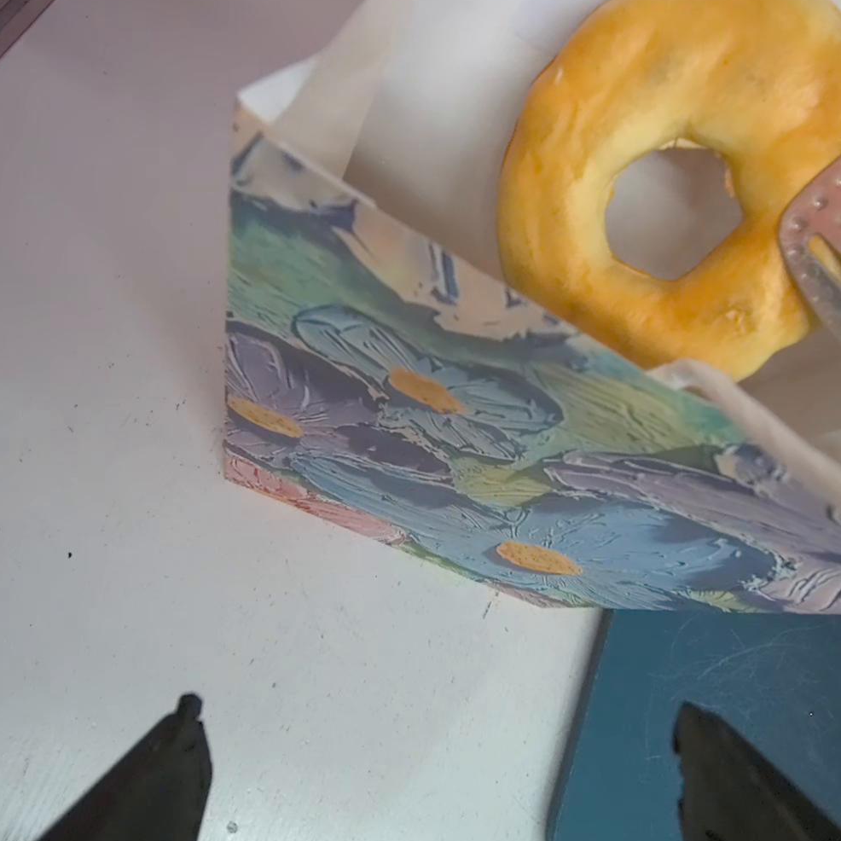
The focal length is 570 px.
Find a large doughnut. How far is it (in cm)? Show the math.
Location: (719, 59)
Edges: (527, 95), (790, 198)
Apparent span = √((790 - 527)² + (198 - 95)²) = 282 px
Actual span ≈ 7.0 cm
Depth = focal length × actual span / apparent span = 570 × 7.0 / 282 = 14.1 cm
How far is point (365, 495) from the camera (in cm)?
23.6
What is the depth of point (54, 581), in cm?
27.6
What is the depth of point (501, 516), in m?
0.202
